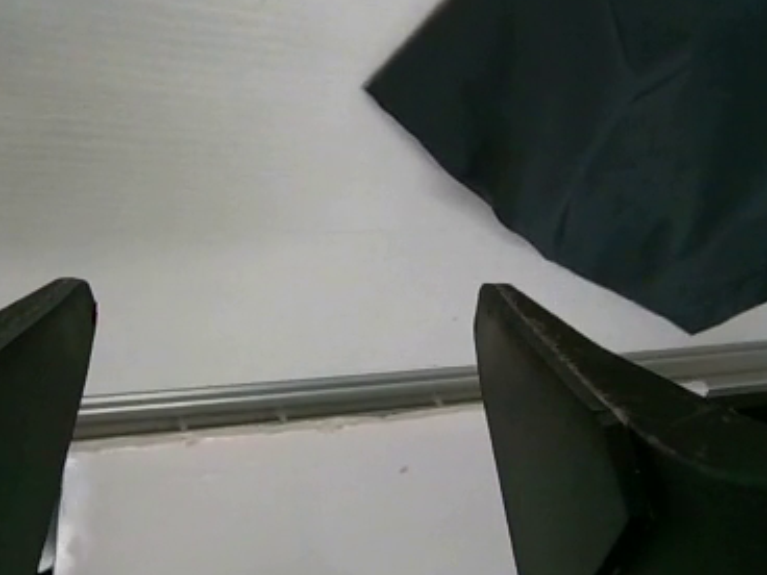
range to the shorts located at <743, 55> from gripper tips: 28.6 cm.
